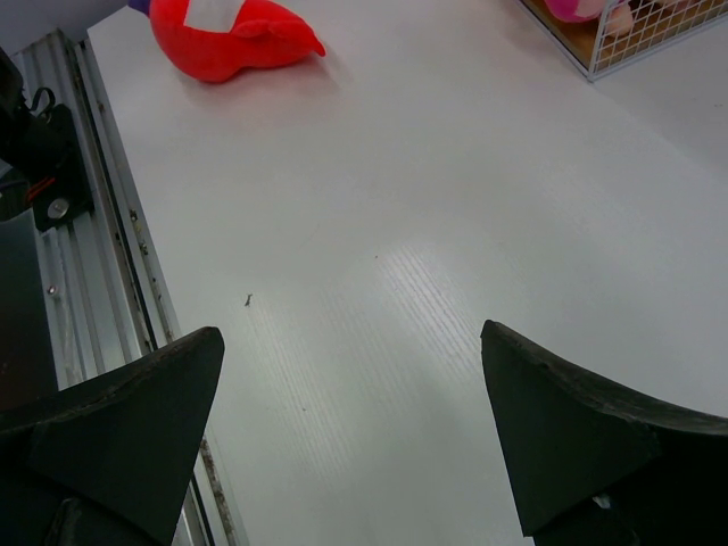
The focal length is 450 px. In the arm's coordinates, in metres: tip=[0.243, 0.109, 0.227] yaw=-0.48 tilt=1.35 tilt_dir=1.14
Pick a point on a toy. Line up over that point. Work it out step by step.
Toy: pixel (269, 36)
Where the gripper would land: (422, 427)
Error right in the image ~ -0.132 m
Error up in the image ~ 0.395 m
Image right, in the arm's axes = (cos(yaw), sin(yaw)) = (cos(-0.48), sin(-0.48)) = (0.887, -0.462)
Image up, in the arm's axes = (-sin(yaw), cos(yaw)) = (0.462, 0.887)
Move = error right * image right + error up * image up = -0.132 * (0.887, -0.462) + 0.395 * (0.462, 0.887) = (0.065, 0.411) m
Goal = tip + move = (0.243, 0.109) + (0.065, 0.411) = (0.308, 0.520) m
Distance to move = sqrt(0.065**2 + 0.411**2) = 0.416 m
Lined up before moving (within 0.02 m)? 0.416 >= 0.02, so no
